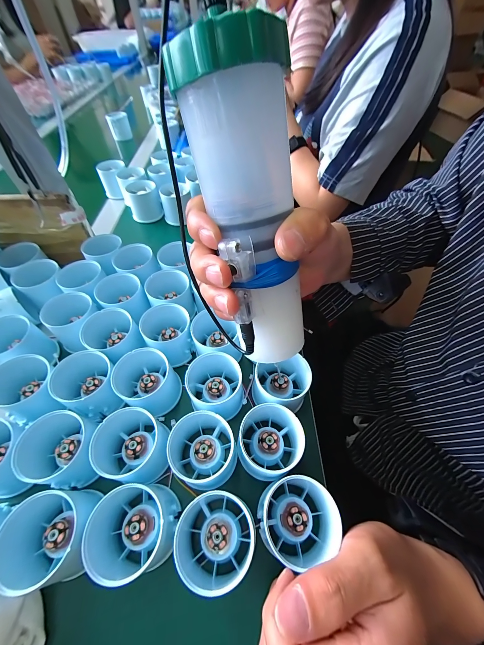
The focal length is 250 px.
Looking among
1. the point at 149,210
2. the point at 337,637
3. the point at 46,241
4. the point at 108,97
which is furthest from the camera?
the point at 108,97

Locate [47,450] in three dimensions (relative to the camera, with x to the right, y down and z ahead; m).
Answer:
(-0.173, 0.113, 0.223)

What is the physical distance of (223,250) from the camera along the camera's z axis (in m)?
0.14

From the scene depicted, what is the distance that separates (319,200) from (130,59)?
6.121 feet

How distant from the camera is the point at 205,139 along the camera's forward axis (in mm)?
123

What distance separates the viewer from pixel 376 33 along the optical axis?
0.38 metres

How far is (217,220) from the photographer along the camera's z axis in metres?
0.15

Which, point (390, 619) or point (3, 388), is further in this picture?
point (3, 388)

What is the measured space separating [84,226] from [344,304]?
14.63 inches

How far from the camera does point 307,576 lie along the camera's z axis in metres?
0.13

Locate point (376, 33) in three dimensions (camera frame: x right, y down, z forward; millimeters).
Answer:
(205, -439, 382)

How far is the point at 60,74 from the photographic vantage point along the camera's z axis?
1.16m

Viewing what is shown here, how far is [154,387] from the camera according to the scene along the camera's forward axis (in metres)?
0.25

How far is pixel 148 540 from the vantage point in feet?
0.60

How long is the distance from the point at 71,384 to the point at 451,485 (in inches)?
18.80

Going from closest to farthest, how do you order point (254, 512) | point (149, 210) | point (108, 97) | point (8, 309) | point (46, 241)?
point (254, 512) < point (8, 309) < point (46, 241) < point (149, 210) < point (108, 97)

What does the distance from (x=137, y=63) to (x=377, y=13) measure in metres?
1.89

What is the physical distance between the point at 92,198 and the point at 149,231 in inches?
34.46

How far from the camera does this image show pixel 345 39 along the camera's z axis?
43.4 centimetres

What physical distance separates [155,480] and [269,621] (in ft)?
0.42

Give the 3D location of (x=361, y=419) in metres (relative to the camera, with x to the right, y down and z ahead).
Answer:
(0.203, 0.164, 0.427)

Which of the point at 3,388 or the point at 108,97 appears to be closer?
the point at 3,388

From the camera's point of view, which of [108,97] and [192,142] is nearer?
[192,142]
